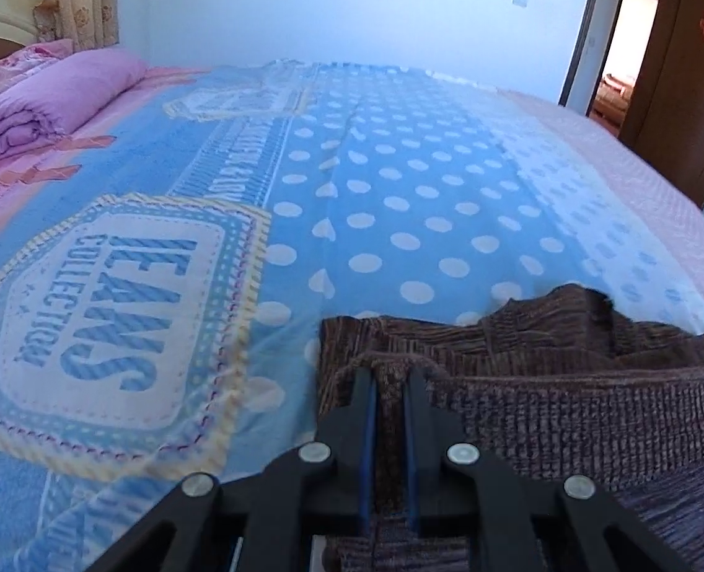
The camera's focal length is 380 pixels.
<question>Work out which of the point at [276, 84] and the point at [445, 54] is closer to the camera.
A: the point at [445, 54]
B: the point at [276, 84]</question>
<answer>B: the point at [276, 84]</answer>
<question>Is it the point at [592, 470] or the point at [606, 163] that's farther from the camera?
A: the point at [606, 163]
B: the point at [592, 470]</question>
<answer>A: the point at [606, 163]</answer>
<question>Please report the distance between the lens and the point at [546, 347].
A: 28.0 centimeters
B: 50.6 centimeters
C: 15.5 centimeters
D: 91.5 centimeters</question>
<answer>A: 28.0 centimeters</answer>
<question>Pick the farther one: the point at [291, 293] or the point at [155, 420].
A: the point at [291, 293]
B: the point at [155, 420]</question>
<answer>A: the point at [291, 293]</answer>
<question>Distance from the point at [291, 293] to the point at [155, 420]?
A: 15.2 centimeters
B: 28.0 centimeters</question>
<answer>A: 15.2 centimeters</answer>
